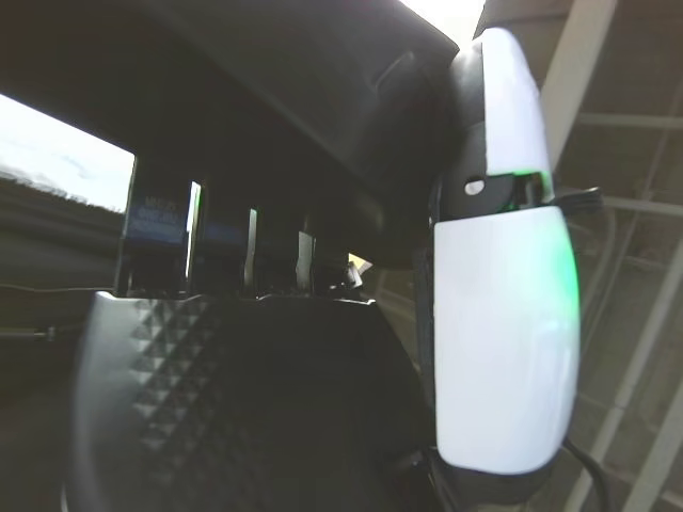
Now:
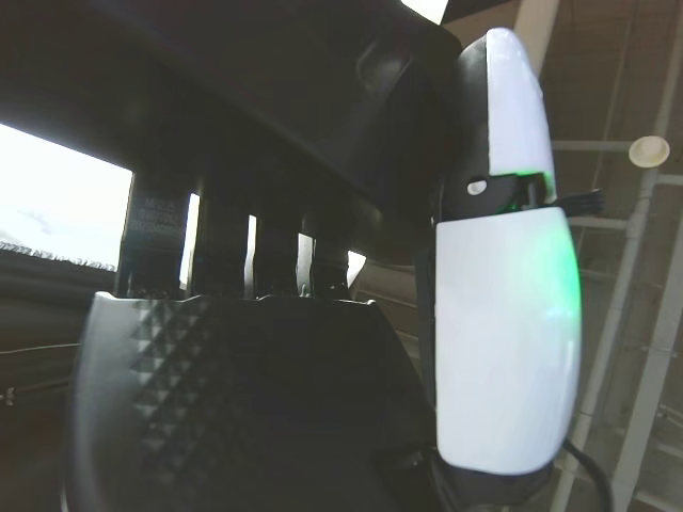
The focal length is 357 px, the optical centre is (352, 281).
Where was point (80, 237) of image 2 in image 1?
[113, 183]
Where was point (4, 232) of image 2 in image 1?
[40, 172]
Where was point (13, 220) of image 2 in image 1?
[49, 162]
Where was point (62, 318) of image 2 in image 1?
[101, 267]
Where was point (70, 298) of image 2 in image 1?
[109, 248]
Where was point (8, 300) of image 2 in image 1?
[51, 246]
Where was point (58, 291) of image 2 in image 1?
[97, 242]
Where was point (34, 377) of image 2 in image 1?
[73, 319]
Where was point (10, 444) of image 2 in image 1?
[50, 379]
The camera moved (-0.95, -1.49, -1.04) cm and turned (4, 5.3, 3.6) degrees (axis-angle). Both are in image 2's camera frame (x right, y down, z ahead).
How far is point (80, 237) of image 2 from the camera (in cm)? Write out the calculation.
Match in image 1: (113, 183)
Lens distortion: too large to triangulate
Depth by eye ≈ 35.6 cm
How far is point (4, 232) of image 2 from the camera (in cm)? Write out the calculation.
Match in image 1: (40, 172)
Lens distortion: too large to triangulate
Depth by eye ≈ 31.2 cm
